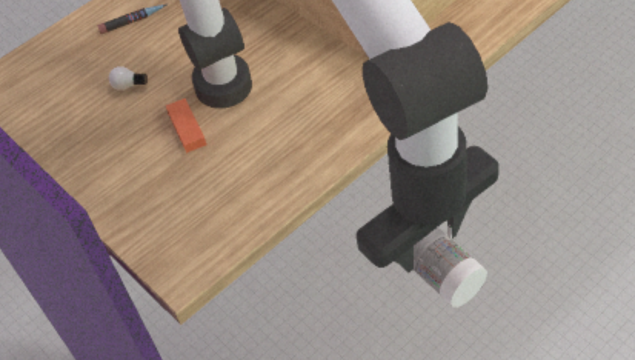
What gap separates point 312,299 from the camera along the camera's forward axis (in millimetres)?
2149

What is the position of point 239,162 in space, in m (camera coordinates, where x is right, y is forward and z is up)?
(-0.107, 1.339, 0.024)

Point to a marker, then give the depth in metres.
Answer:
(128, 19), 1.507 metres

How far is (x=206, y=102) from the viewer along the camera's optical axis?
1392 mm

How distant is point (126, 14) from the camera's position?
1510 mm

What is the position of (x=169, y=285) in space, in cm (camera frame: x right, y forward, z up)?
(-18.5, 123.4, -13.2)

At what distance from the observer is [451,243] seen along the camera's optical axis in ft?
2.84

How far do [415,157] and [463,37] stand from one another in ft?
0.34

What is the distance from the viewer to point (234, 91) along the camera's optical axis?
4.511 ft

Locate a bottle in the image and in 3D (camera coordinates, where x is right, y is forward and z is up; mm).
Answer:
[448, 268], at (115, 848, -78)

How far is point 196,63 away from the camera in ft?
4.38

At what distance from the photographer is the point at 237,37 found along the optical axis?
4.335ft

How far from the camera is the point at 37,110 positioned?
143.0cm

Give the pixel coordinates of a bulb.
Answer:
(125, 79)

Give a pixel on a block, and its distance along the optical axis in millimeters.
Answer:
[185, 125], 1364 millimeters
